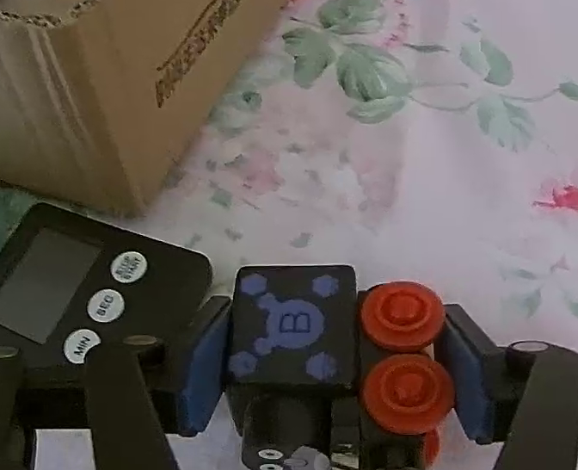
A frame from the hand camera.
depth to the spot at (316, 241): 0.196 m.
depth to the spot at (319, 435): 0.126 m.
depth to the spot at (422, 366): 0.124 m.
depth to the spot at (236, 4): 0.219 m.
